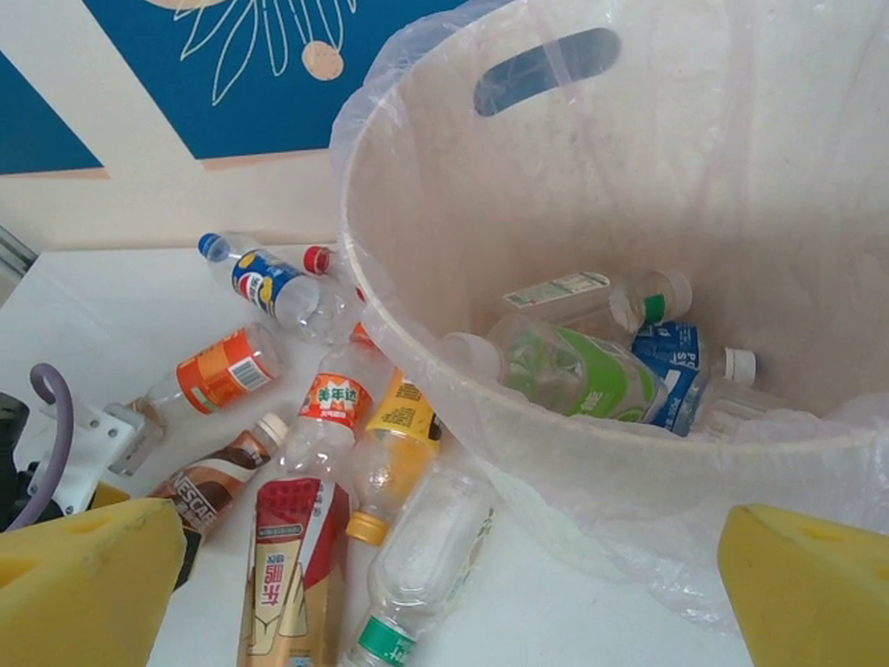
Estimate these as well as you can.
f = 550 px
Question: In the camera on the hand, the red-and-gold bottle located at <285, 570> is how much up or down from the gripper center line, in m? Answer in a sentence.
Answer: The TCP, moving up or down in the tool frame to center on the red-and-gold bottle located at <285, 570>, needs to go 0.246 metres down.

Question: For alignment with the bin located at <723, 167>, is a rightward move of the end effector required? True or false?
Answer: True.

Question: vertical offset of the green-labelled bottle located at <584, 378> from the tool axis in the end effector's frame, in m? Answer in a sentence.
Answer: The up/down offset of the green-labelled bottle located at <584, 378> from the tool axis, in the end effector's frame, is 0.074 metres down.

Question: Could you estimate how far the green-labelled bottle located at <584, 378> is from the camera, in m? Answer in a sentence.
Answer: The camera depth at the green-labelled bottle located at <584, 378> is 0.279 metres.

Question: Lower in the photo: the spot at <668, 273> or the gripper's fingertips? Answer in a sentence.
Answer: In the photo, the gripper's fingertips appear lower than the spot at <668, 273>.

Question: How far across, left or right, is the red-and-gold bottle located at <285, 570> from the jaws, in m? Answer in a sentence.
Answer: The side offset from the fingertips to the red-and-gold bottle located at <285, 570> works out to 0.112 metres left.

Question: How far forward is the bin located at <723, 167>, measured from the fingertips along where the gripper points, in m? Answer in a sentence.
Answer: Only counting the approach direction, the bin located at <723, 167> is forward of the fingertip plane by 0.282 metres.

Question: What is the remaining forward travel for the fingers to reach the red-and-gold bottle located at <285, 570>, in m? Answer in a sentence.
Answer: Depth-wise, along the approach, the red-and-gold bottle located at <285, 570> lies in front of the fingers by 0.194 metres.

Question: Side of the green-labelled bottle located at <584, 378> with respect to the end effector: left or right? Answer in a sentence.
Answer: With the gripper as reference, the green-labelled bottle located at <584, 378> sits to the right.

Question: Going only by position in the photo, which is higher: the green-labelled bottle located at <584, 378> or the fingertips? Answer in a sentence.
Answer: In the photo, the green-labelled bottle located at <584, 378> appears higher than the fingertips.

